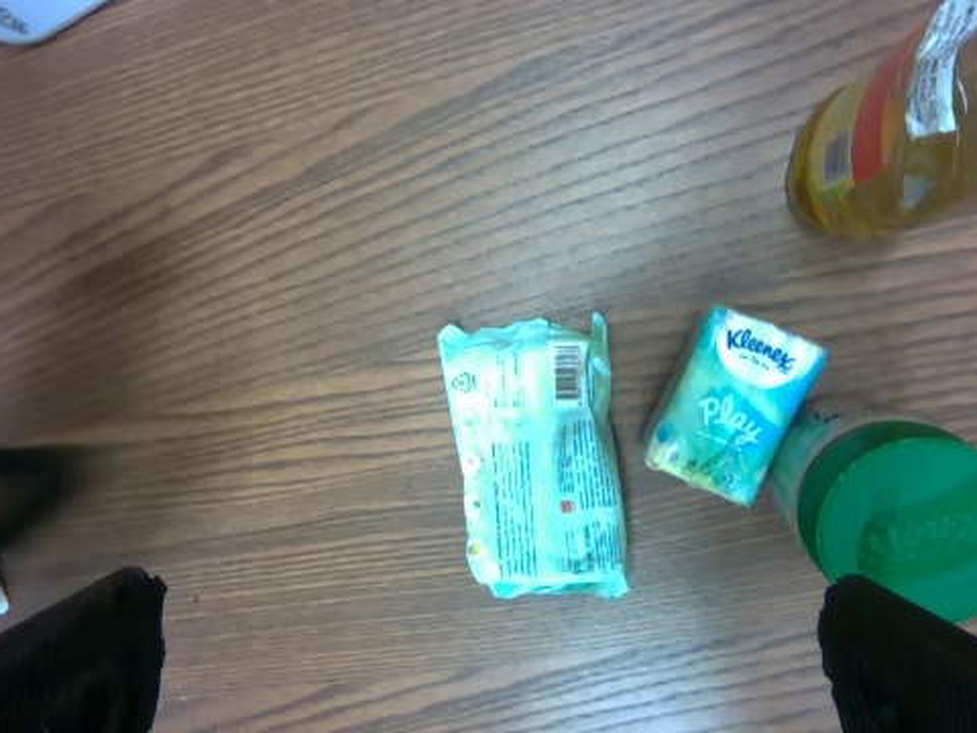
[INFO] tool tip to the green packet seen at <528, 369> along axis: 0.193 metres
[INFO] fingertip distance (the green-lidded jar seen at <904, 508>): 0.176 metres
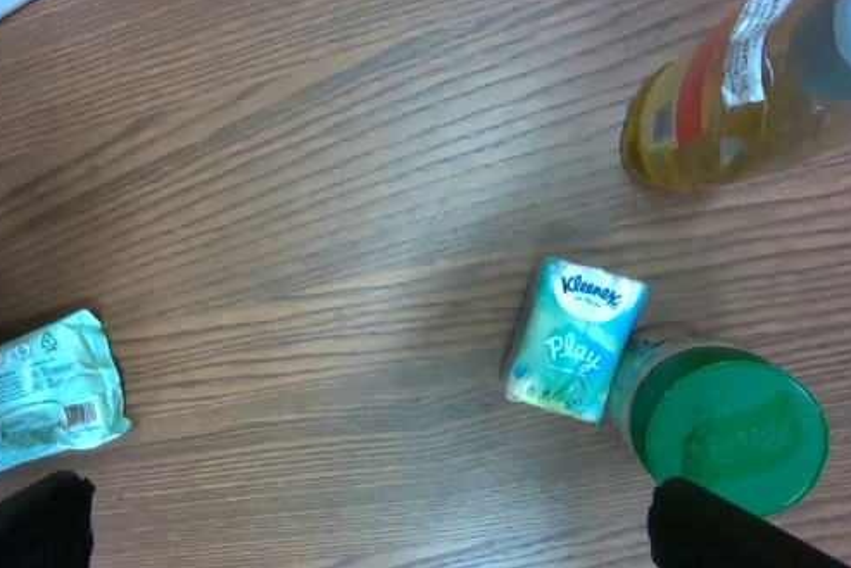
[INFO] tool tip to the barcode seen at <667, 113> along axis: 0.159 metres
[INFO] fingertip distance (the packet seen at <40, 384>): 0.318 metres
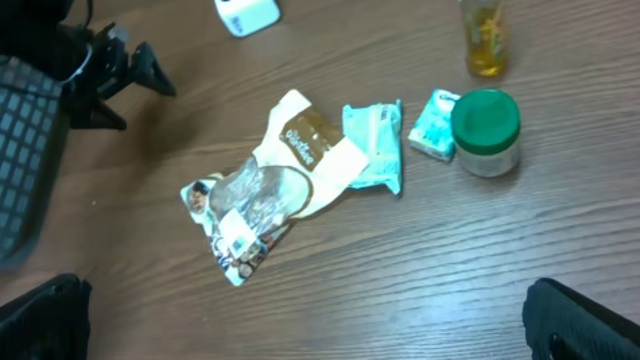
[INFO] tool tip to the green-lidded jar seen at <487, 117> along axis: 0.327 metres
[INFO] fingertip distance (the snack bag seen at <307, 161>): 0.441 metres
